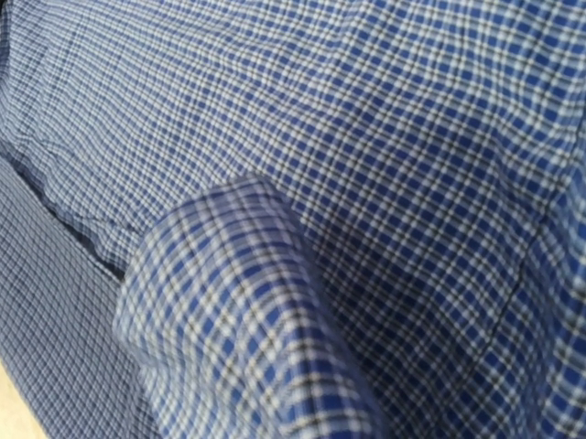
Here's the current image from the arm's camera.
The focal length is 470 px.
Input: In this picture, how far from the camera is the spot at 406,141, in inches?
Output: 6.5 inches
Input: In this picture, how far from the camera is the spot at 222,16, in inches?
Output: 8.9 inches
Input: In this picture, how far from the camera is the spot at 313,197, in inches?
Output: 7.3 inches
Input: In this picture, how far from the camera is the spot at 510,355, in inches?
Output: 5.0 inches
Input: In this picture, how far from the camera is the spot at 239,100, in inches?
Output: 8.5 inches
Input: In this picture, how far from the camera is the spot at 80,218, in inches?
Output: 11.2 inches
